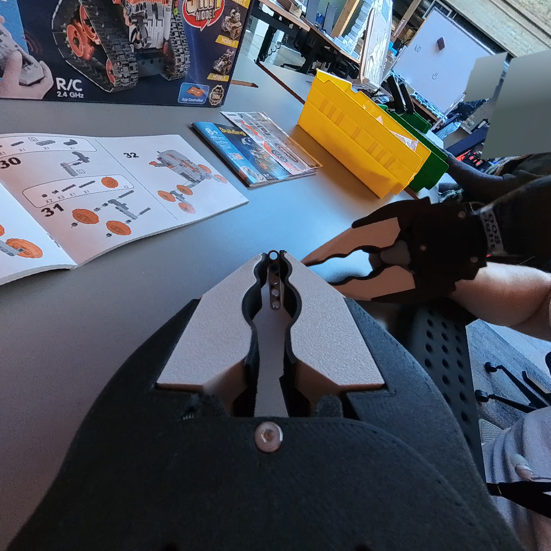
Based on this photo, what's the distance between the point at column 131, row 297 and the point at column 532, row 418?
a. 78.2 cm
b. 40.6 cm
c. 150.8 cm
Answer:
b
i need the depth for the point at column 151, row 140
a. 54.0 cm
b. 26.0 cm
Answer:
b
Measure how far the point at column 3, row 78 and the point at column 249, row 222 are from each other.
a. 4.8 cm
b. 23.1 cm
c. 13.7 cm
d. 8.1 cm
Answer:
b
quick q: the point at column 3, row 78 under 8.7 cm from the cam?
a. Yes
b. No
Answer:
b
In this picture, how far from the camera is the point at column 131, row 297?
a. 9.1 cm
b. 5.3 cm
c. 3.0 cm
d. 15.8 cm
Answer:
d
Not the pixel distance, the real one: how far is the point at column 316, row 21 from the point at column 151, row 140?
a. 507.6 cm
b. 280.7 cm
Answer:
a
